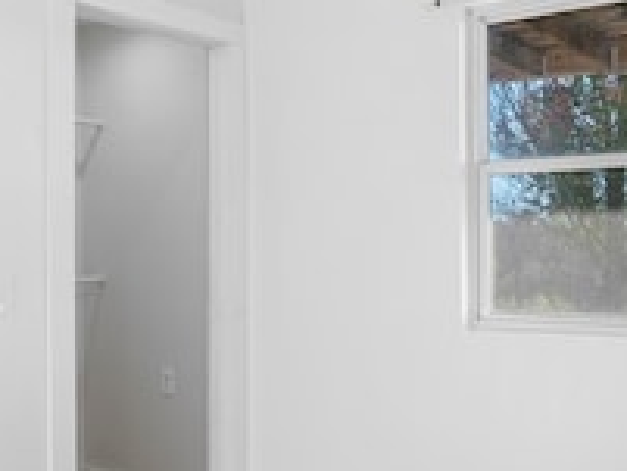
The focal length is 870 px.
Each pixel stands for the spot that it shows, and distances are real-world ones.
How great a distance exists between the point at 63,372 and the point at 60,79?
992 millimetres

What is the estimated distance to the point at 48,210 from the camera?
10.1 feet

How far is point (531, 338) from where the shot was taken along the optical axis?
293 cm

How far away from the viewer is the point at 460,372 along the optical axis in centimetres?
312

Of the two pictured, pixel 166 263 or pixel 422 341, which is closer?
pixel 422 341

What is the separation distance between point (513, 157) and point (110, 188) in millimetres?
2191

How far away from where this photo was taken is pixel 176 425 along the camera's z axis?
13.5ft

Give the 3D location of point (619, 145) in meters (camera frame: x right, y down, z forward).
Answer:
(1.03, -0.30, 2.79)

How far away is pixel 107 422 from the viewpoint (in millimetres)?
4435

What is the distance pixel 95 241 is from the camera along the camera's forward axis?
4548 mm

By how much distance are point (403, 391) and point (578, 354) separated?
733 mm

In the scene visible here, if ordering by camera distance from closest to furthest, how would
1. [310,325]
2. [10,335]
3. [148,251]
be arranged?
[10,335] → [310,325] → [148,251]

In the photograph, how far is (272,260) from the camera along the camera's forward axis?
3684mm

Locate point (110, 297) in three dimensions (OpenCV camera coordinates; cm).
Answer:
(-96, 31, 447)

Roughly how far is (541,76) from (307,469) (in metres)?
1.82

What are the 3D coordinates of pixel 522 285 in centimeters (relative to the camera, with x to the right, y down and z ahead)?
(76, 18, 304)

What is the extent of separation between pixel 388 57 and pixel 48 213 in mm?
1329

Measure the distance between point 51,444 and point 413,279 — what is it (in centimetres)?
136

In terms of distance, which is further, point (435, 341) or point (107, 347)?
point (107, 347)

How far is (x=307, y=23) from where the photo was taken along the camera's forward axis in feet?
11.7

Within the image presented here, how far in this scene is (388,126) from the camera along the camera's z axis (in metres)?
3.30

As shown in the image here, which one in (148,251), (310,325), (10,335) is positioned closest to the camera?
(10,335)
